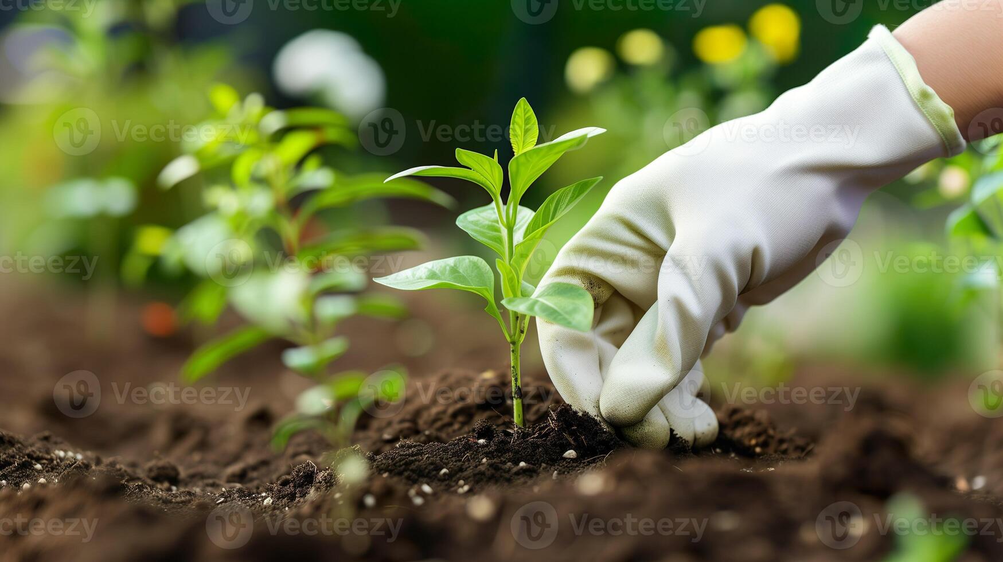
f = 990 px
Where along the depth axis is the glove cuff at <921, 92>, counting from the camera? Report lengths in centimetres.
About 39.2 centimetres.
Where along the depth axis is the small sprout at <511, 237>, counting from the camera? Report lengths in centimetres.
About 39.6 centimetres.
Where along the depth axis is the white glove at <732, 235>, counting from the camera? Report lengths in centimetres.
About 38.9 centimetres.
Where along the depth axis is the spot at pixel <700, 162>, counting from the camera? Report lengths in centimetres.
About 40.2 centimetres.
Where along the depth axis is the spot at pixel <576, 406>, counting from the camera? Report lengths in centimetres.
About 41.1 centimetres.
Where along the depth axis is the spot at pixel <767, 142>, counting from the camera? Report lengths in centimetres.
About 40.4 centimetres.
